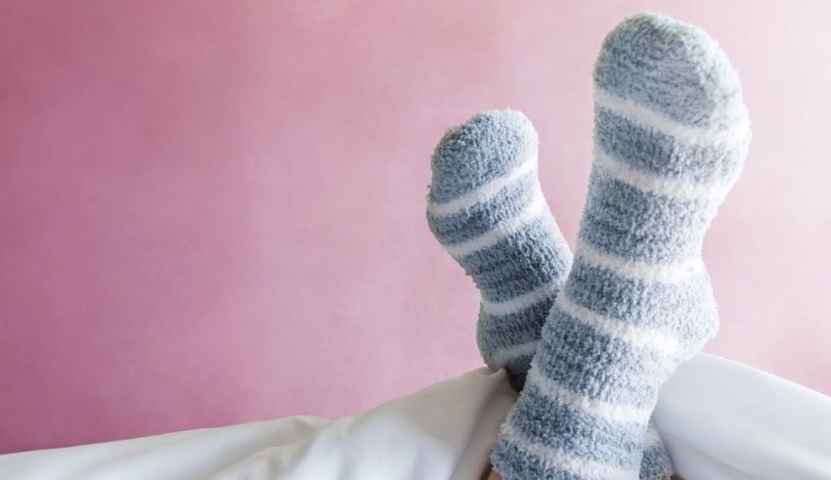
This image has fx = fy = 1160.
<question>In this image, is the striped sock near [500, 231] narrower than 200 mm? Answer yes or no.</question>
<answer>Yes.</answer>
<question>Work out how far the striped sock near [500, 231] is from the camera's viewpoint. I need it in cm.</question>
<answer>91.6 cm.</answer>
